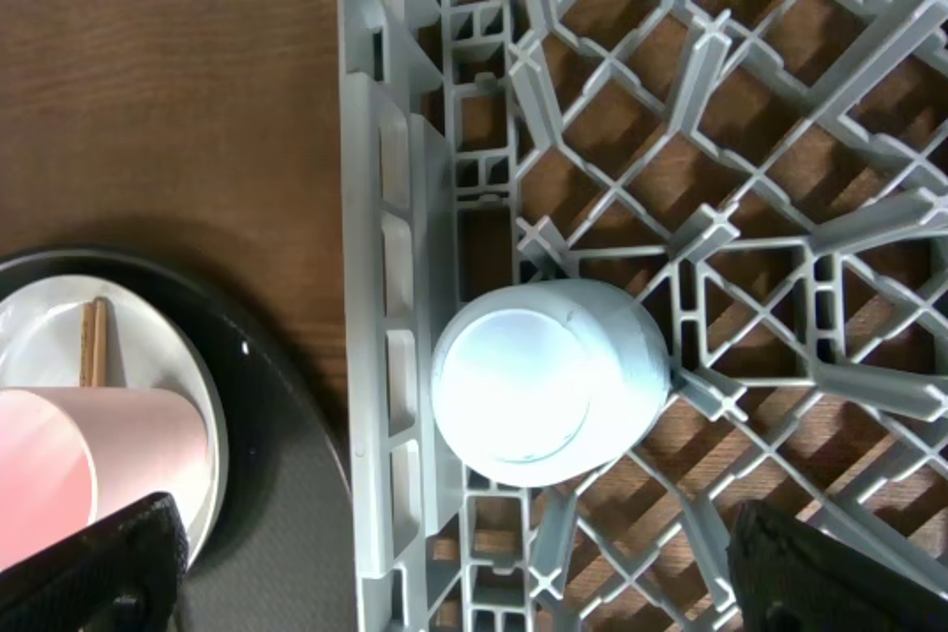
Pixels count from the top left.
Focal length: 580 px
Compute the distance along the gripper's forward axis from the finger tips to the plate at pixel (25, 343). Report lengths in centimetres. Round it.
22 centimetres.
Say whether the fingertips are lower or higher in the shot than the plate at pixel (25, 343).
Lower.
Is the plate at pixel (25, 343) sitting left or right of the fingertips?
Left.
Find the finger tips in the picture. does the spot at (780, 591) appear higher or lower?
Lower.
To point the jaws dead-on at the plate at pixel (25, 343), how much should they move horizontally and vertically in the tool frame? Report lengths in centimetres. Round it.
Left by 25 centimetres, down by 8 centimetres.
